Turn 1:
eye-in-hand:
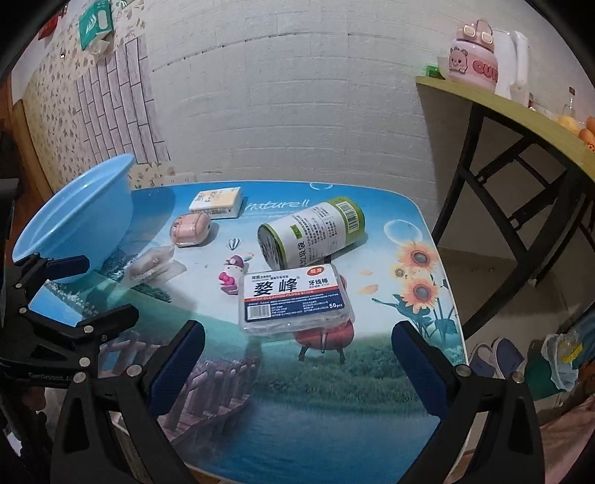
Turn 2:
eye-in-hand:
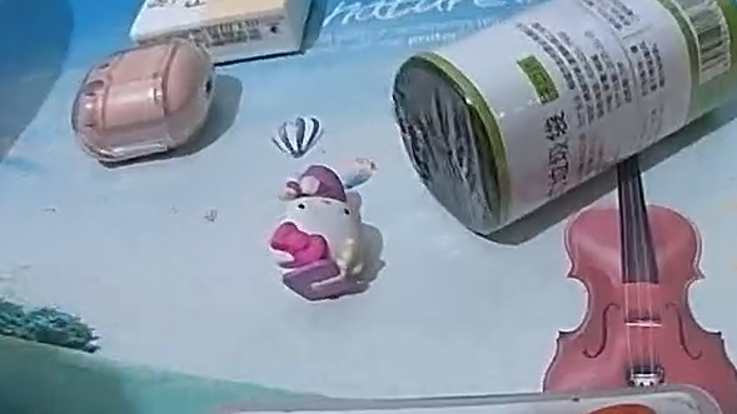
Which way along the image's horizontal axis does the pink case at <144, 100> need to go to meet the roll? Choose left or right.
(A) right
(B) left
(A)
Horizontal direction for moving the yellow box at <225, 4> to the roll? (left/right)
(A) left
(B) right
(B)
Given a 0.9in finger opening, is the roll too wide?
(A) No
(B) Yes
(B)
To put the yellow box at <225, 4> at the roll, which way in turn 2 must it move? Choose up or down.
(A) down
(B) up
(A)
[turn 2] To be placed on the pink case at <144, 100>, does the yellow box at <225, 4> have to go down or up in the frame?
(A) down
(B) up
(A)
